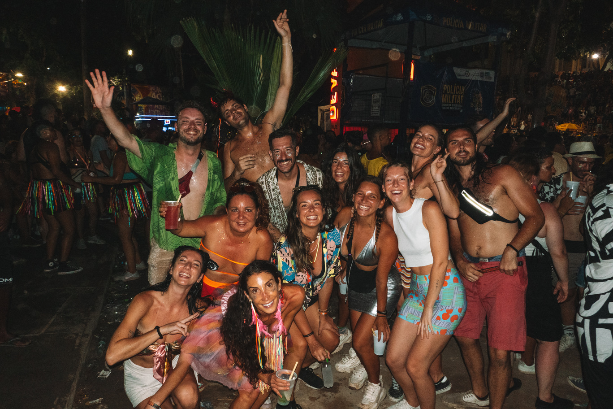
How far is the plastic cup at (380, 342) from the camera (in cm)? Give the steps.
Edge pixels: (377, 330), (379, 356)
Real size across the view ≈ 13.9 cm
Apparent size = √((379 − 377)² + (356 − 330)²) = 26 px
Focal length ≈ 430 px
Distance from the camera = focal length × real size / apparent size = 430 × 13.9 / 26 = 229.9 cm
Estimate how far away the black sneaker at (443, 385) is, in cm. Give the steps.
Edge pixels: (435, 393), (450, 382)
Real size across the view ≈ 12.0 cm
Apparent size = √((450 − 435)² + (393 − 382)²) = 19 px
Distance from the camera = focal length × real size / apparent size = 430 × 12.0 / 19 = 271.6 cm
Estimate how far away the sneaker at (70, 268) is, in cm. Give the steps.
Edge pixels: (57, 269), (82, 267)
Real size across the view ≈ 28.1 cm
Apparent size = √((82 − 57)² + (269 − 267)²) = 25 px
Distance from the camera = focal length × real size / apparent size = 430 × 28.1 / 25 = 483.3 cm
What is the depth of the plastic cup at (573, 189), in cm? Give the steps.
Edge pixels: (572, 181), (572, 199)
Real size across the view ≈ 12.2 cm
Apparent size = 199 − 181 = 18 px
Distance from the camera = focal length × real size / apparent size = 430 × 12.2 / 18 = 291.4 cm
